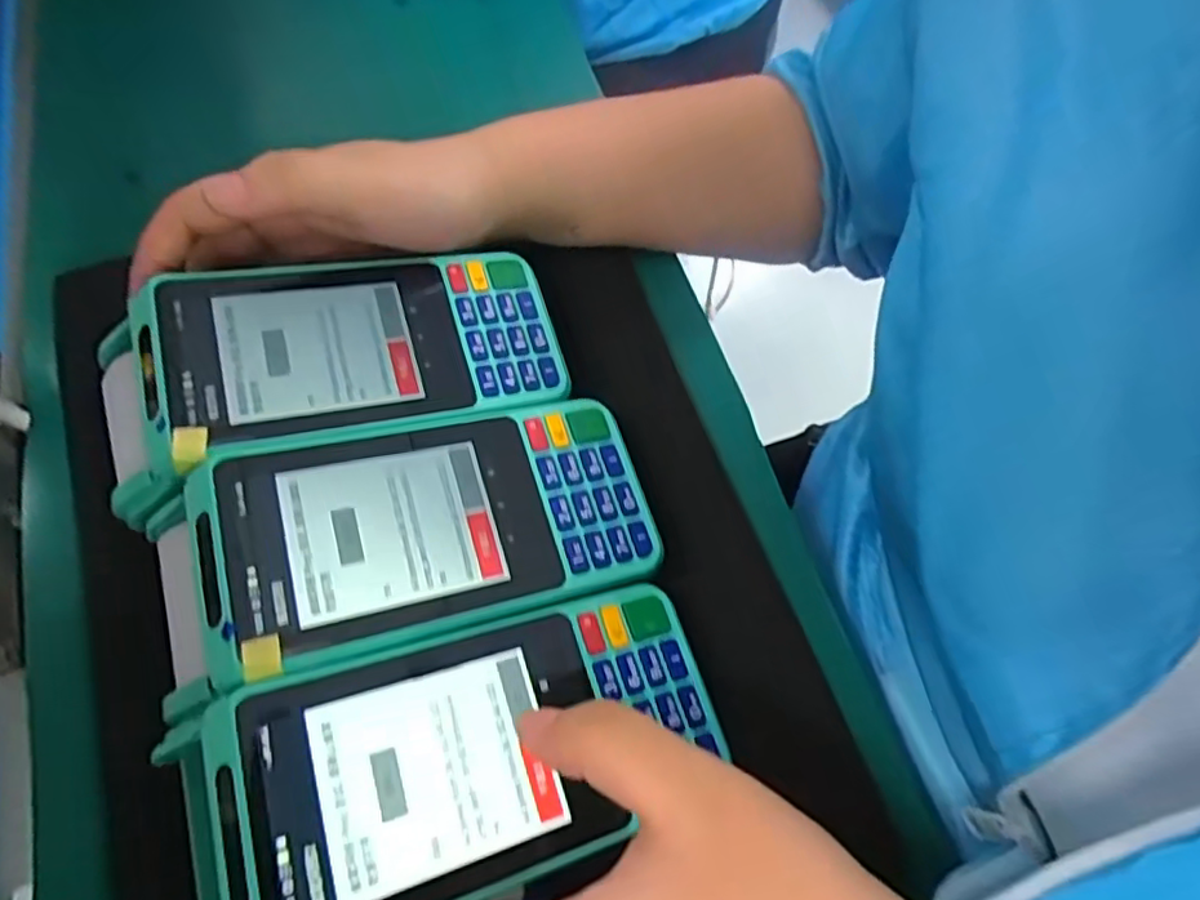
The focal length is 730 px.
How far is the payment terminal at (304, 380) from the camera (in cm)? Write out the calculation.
Endpoints: (111, 498), (559, 347)
Real size ≈ 17.9 cm
Size in pixels = √((559 - 111)² + (498 - 347)²) = 473 px
Distance = focal length · real size / size in pixels = 730 · 17.9 / 473 = 27.6 cm
